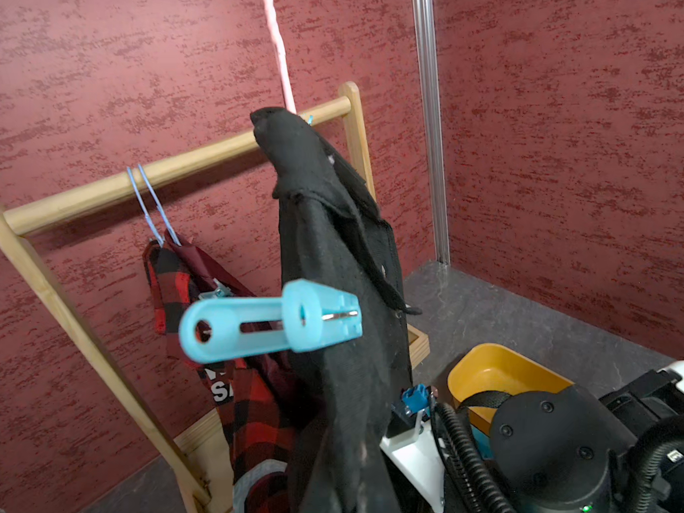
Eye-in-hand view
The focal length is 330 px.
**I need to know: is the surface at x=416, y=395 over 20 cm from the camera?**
Yes

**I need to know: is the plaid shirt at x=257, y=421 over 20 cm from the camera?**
Yes

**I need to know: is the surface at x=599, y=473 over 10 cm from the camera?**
Yes

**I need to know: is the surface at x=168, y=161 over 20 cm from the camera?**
Yes

